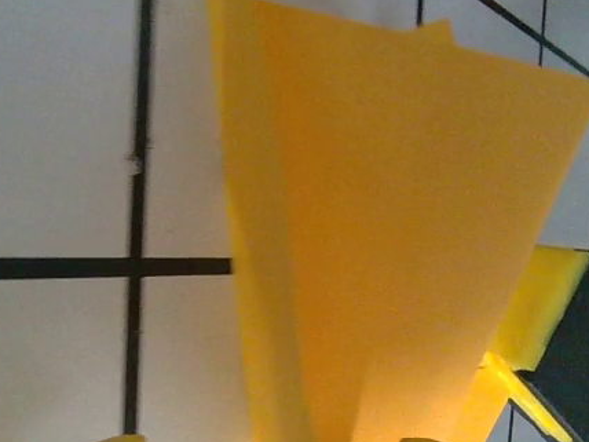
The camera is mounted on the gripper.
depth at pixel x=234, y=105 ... 0.123 m
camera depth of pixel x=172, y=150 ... 0.118 m
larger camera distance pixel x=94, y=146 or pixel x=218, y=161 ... pixel x=218, y=161
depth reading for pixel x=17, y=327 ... 0.094 m
